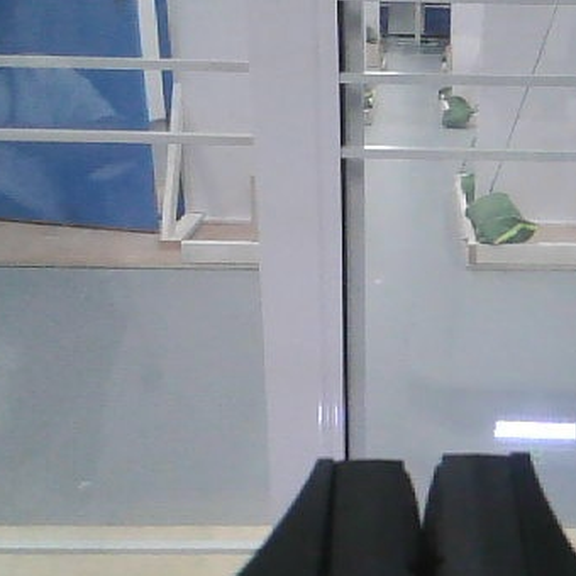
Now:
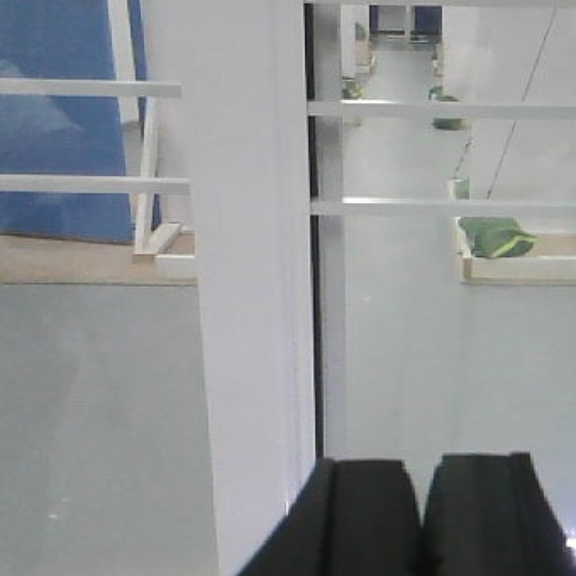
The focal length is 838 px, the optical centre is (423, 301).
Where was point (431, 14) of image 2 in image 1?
[440, 16]
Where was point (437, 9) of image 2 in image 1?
[446, 9]
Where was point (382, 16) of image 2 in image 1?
[392, 19]
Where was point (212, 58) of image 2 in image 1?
[252, 53]
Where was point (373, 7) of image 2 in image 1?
[384, 8]
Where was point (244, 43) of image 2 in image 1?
[280, 39]
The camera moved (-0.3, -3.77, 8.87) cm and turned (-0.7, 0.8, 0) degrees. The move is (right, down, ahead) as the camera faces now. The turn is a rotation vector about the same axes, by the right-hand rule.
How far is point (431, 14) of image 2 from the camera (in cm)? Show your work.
In image 1: (440, 16)
Lens distortion: small
Corrected for the turn = (440, 16) rotated by (0.7, -0.8, 0) degrees = (428, 5)
Parallax in y = 5 - 14 = -9 px, too small to triangulate
Depth by eye ≈ 52.4 cm
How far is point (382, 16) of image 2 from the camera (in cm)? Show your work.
In image 1: (392, 19)
Lens distortion: small
Corrected for the turn = (392, 19) rotated by (0.7, -0.8, 0) degrees = (380, 7)
Parallax in y = 7 - 16 = -9 px, too small to triangulate
Depth by eye ≈ 52.0 cm
